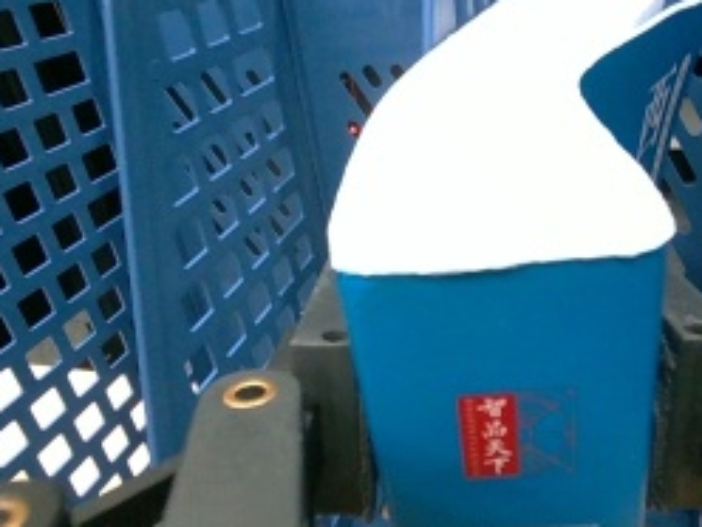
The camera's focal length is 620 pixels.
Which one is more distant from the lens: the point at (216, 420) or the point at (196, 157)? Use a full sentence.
Between the point at (216, 420) and the point at (196, 157), the object deeper in the scene is the point at (196, 157).
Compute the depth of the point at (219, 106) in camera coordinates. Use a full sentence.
Relative to the camera, the point at (219, 106) sits at a depth of 19.8 cm.
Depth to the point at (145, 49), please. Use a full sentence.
The depth of the point at (145, 49) is 16.4 cm.
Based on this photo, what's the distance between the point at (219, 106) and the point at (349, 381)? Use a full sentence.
The real-world distance between the point at (219, 106) and the point at (349, 381) is approximately 14.4 cm.
